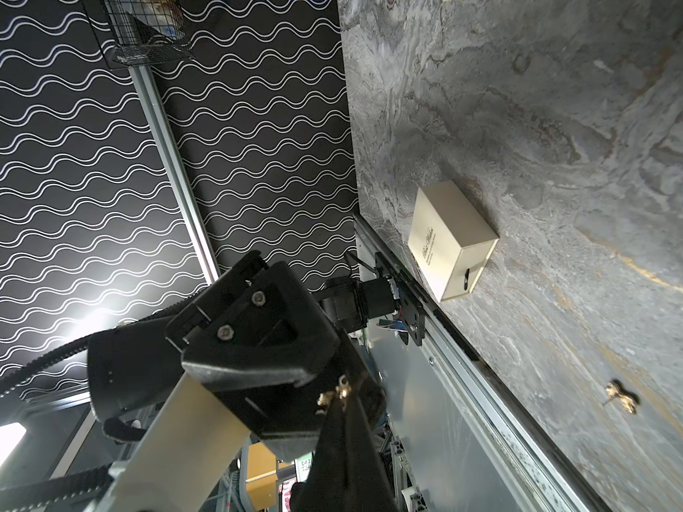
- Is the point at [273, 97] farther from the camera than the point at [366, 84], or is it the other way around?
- the point at [273, 97]
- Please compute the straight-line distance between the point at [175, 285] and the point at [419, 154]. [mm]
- About 668 mm, straight-line.
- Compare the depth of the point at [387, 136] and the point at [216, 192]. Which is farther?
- Farther: the point at [216, 192]
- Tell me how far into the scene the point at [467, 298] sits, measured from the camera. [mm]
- It's about 301 mm away.
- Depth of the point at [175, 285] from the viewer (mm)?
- The camera is 730 mm from the point at [175, 285].
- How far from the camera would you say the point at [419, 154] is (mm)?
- Around 336 mm.
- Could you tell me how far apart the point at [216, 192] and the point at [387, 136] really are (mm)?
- About 436 mm, straight-line.
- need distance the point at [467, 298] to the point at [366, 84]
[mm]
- Around 356 mm.
